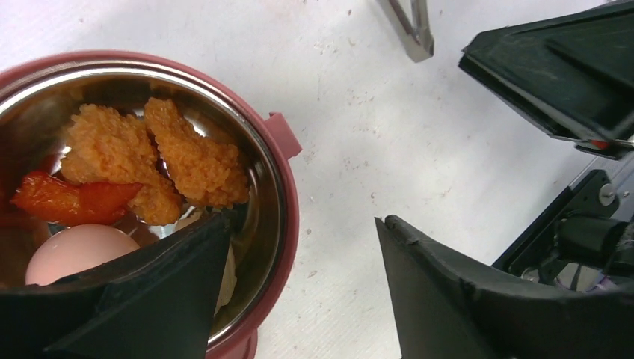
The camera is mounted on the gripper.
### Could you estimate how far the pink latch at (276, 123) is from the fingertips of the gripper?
I estimate 4.5 cm.

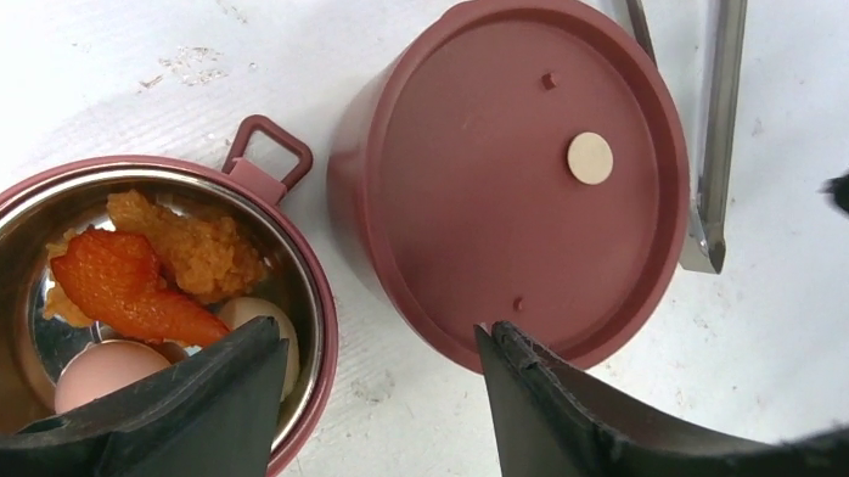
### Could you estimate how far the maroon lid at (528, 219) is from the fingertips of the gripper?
I estimate 9.3 cm.

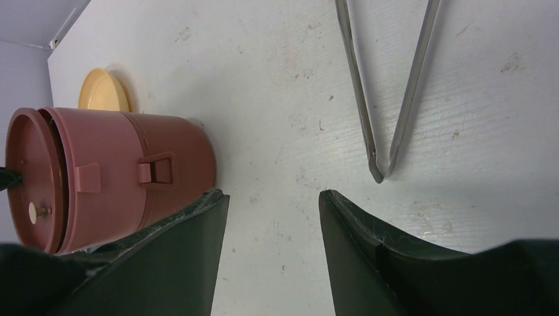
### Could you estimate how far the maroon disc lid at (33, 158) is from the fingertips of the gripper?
I estimate 27.4 cm.

